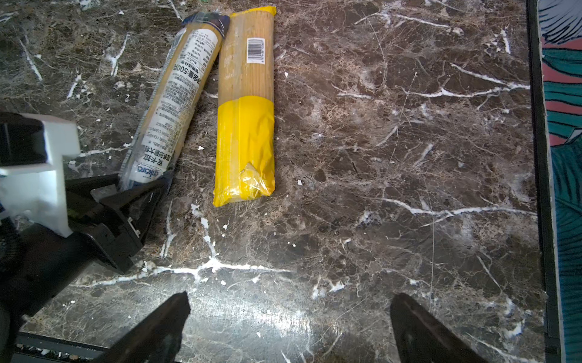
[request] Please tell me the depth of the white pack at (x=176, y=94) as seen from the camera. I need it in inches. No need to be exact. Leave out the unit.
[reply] 10
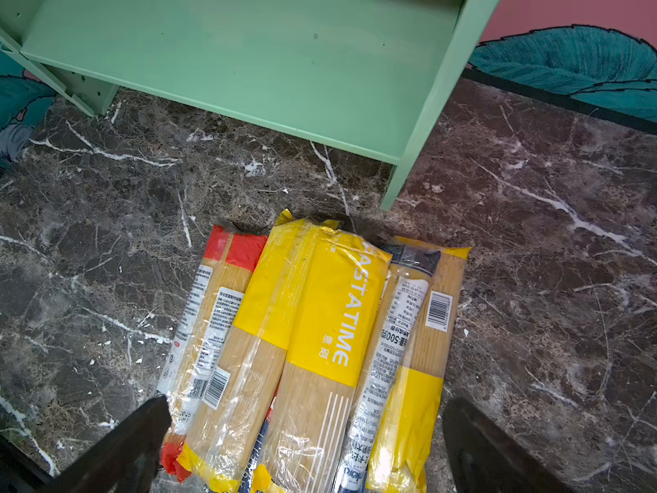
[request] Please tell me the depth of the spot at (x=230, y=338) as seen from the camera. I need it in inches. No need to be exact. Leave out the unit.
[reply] 12
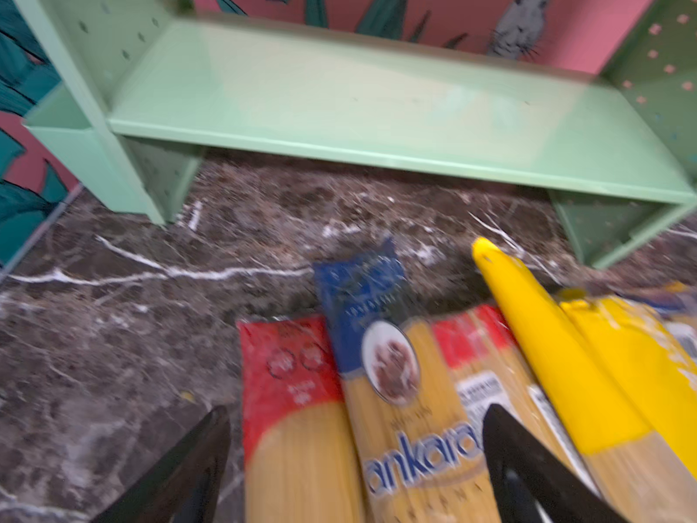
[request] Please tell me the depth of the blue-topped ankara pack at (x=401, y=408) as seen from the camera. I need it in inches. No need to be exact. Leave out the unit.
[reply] 8
